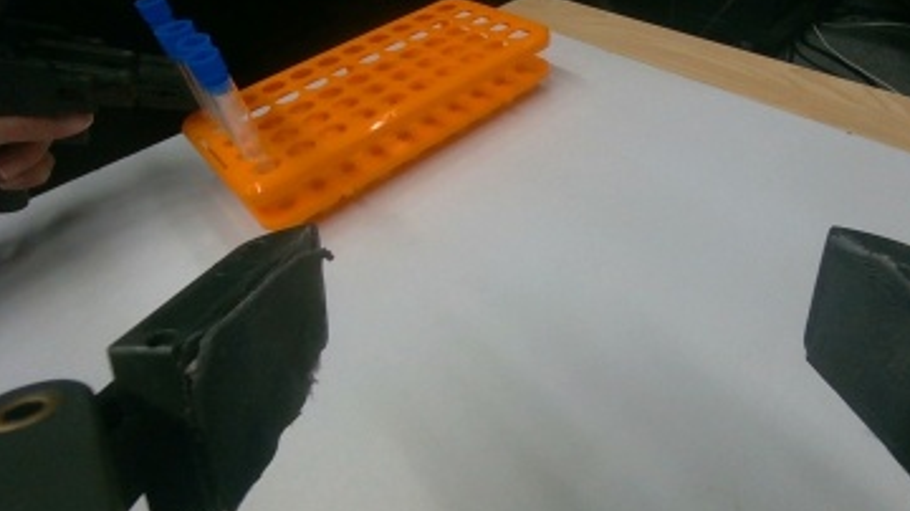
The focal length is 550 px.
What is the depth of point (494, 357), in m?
0.26
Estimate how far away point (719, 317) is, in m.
0.26
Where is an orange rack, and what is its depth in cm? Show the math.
Location: (370, 102)
Opposite edges: (223, 181), (542, 27)
Span in the image = √((542 − 223)² + (181 − 27)²) = 354 px
Physical span ≈ 24.1 cm
Depth = focal length × physical span ÷ span in the image = 550 × 24.1 ÷ 354 = 37.4 cm
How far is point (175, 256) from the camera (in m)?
0.34
